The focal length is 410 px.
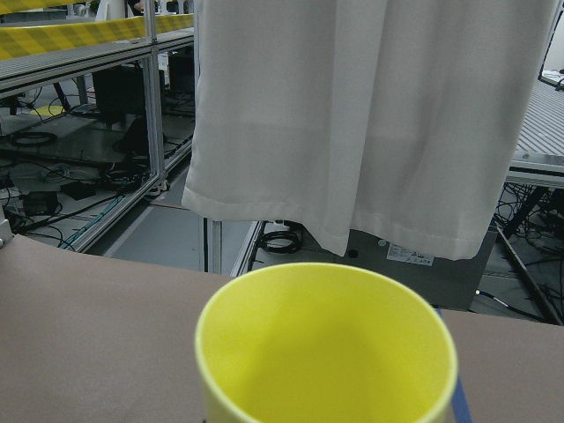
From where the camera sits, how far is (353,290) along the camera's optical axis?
0.486ft

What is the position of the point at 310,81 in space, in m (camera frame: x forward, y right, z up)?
(0.849, 0.059, 0.273)

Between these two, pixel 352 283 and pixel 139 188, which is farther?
pixel 139 188

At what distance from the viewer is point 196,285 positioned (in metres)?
0.350

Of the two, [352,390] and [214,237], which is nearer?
[352,390]

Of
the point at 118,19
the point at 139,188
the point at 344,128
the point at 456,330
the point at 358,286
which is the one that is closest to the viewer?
the point at 358,286

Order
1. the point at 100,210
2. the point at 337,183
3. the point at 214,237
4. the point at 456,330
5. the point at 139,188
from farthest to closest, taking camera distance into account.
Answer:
the point at 139,188 → the point at 100,210 → the point at 214,237 → the point at 337,183 → the point at 456,330

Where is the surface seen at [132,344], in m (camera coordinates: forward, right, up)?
(0.290, -0.106, -0.093)

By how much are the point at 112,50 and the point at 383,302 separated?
1.811m

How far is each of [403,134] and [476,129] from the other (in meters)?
0.141

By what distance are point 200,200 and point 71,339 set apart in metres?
0.679

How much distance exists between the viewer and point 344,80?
2.450ft

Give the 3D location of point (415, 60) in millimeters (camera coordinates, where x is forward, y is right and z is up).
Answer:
(812, 265, 304)

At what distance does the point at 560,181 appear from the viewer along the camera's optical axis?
850 mm

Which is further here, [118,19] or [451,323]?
[118,19]

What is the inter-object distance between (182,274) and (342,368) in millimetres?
232

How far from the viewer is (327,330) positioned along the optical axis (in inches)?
6.20

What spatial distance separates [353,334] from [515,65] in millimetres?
782

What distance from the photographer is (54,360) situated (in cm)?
27.3

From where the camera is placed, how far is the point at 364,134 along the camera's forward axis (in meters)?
0.802

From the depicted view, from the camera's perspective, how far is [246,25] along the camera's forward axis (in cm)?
80.7

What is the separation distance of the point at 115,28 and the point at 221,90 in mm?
1163

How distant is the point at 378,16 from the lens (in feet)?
2.321
